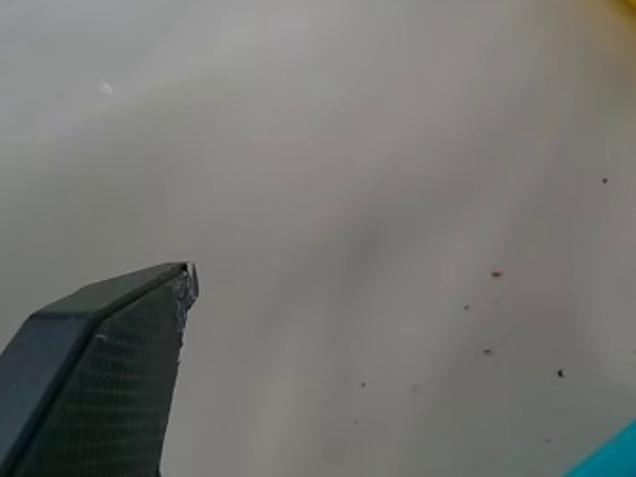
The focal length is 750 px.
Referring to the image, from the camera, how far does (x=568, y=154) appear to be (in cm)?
25.9

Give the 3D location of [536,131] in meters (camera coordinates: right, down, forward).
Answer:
(0.080, -0.039, 0.267)

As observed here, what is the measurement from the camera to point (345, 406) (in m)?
0.201

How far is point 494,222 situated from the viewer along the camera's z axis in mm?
239

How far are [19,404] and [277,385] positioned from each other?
0.141 meters

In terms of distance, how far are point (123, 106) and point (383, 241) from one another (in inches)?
4.51

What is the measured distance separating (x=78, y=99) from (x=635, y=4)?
227 millimetres

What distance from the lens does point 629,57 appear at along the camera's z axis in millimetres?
293

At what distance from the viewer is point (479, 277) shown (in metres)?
0.226

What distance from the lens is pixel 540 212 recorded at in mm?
241

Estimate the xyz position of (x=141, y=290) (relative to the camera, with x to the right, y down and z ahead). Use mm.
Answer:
(-21, 6, 92)

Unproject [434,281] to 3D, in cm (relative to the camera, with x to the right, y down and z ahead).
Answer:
(3.6, 1.3, 22.6)

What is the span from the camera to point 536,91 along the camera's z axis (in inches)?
11.09

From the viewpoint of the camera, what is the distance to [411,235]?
0.780ft

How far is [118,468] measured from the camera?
80mm

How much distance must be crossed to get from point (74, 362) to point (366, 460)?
0.429ft
